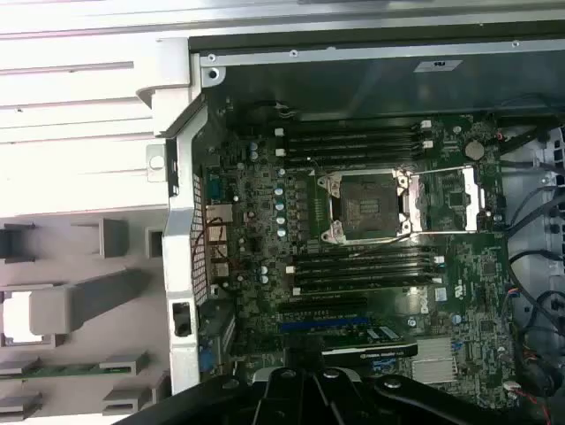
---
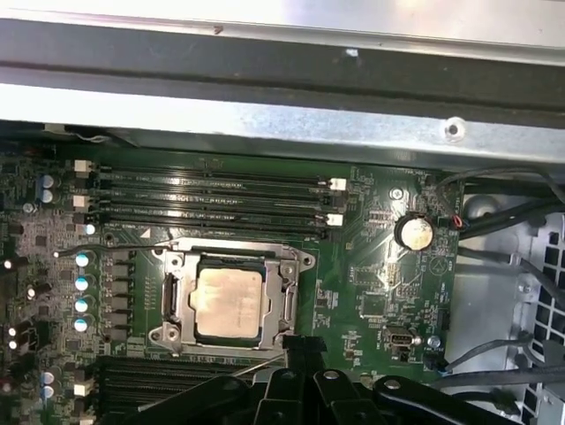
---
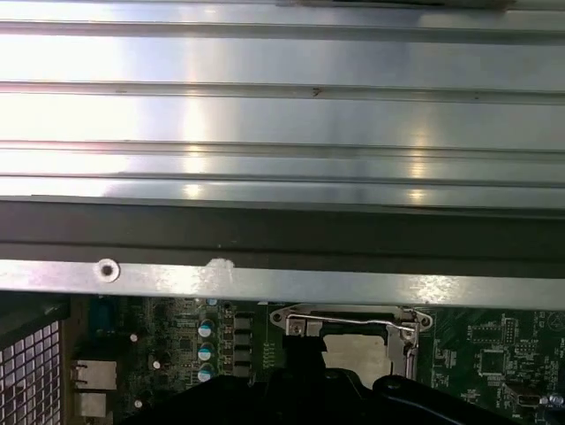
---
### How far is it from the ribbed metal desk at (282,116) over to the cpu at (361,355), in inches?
Roughly 6.5 in

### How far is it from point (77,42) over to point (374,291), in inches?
Roughly 10.5 in

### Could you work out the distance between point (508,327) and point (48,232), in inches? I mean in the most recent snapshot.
Roughly 10.1 in

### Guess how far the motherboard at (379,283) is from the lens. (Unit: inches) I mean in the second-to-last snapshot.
Roughly 9.0 in

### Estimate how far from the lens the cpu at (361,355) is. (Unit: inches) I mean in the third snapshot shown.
Roughly 8.6 in

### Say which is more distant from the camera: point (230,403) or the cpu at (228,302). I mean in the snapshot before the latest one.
The cpu at (228,302)

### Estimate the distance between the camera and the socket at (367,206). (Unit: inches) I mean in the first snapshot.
Roughly 14.1 in

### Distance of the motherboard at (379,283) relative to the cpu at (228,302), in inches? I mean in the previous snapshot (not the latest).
Roughly 3.9 in

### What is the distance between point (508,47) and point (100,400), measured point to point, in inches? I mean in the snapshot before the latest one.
Roughly 14.2 in

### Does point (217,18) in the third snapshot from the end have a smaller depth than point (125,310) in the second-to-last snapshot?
No

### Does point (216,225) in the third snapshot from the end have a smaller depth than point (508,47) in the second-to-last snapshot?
No

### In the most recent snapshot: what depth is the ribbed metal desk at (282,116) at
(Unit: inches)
Roughly 9.6 in

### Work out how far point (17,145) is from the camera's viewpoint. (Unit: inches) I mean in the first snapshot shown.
Roughly 14.7 in

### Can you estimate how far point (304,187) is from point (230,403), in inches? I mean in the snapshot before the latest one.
Roughly 5.5 in

